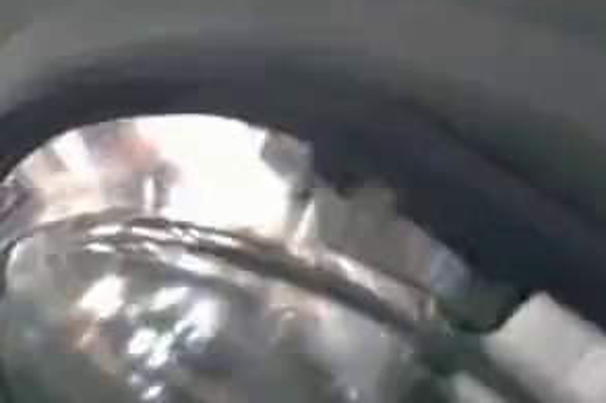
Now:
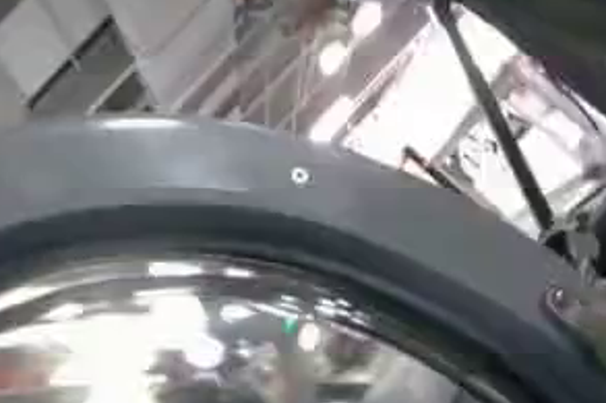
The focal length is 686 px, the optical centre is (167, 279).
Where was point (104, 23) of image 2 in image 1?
out of view
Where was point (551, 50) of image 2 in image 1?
out of view
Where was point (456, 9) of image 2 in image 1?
out of view
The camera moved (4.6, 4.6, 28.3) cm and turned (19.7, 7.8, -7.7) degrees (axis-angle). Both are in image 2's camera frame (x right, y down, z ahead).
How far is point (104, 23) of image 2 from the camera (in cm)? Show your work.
Same point in image 1: out of view, so can't triangulate
Depth by eye ≈ 581.5 cm
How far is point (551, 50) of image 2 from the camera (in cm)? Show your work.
Same point in image 1: out of view, so can't triangulate
Depth by eye ≈ 110.9 cm
